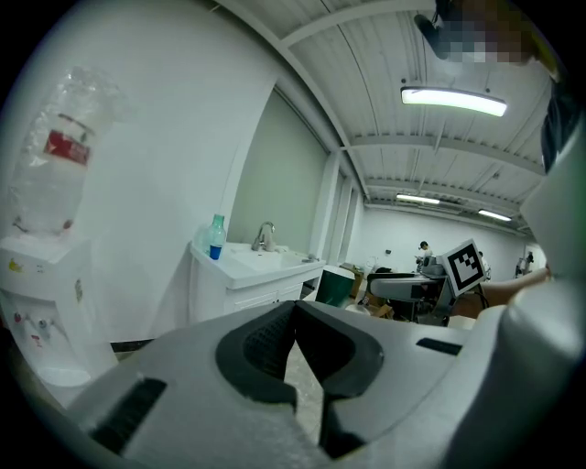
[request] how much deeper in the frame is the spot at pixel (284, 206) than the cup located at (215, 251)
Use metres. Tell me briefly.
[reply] The gap is 0.97 m.
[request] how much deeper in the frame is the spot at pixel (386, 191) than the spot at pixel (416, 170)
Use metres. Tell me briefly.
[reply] The gap is 1.44 m.
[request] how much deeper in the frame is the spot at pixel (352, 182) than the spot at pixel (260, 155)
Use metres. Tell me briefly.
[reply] The gap is 1.93 m.
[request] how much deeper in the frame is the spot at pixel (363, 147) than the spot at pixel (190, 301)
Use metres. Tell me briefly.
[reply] The gap is 1.56 m.
